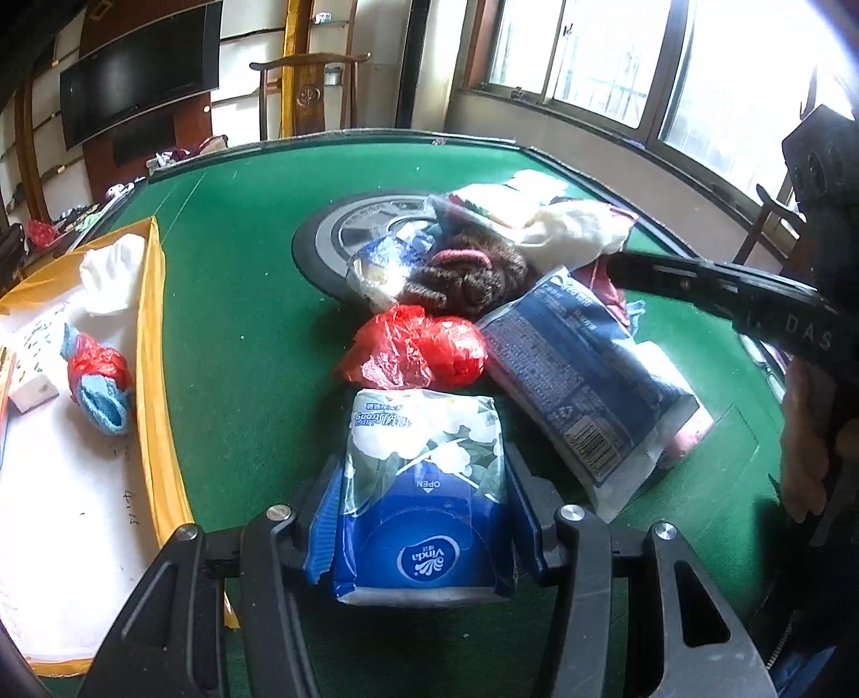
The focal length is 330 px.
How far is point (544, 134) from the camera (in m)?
1.277
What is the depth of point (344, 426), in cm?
15.9
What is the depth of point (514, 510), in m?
0.092
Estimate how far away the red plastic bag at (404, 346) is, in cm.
16.4
